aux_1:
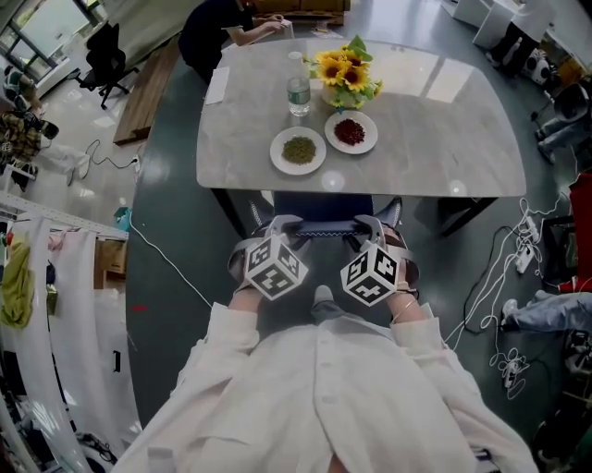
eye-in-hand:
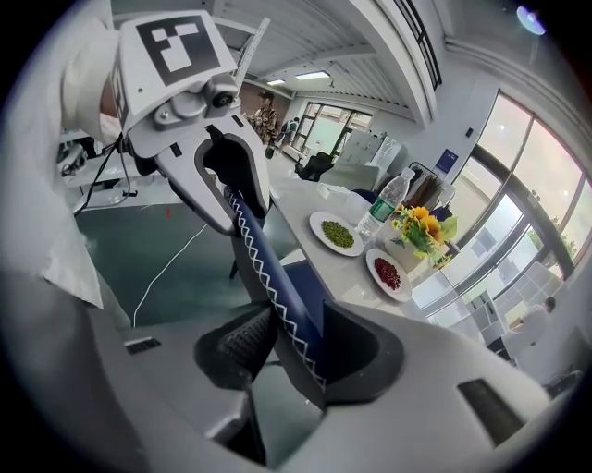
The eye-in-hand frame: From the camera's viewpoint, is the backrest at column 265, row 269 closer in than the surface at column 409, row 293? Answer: yes
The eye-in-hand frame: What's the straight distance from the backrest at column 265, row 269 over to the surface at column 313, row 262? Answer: 0.161 metres
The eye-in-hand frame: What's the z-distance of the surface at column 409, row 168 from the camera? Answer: 2.189 metres
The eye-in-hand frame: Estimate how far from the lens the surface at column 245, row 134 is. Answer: 0.119 metres
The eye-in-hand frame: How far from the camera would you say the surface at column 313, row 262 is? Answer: 0.246 metres
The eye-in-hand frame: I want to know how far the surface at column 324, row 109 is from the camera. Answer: 4.070 metres
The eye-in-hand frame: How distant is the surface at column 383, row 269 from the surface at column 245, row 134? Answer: 0.353 metres
